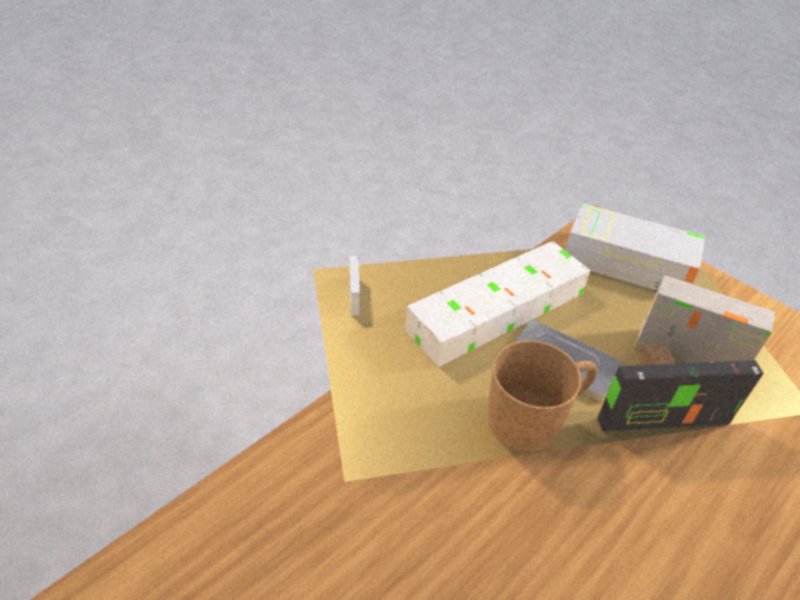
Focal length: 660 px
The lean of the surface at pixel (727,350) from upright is 0°.
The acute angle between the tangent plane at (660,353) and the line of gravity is 90°.
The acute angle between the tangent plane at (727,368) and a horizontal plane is 1°.
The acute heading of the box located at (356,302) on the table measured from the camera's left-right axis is 86°.
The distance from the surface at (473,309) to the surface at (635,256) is 0.237 m.
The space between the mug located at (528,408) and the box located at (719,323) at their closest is 0.108 m.
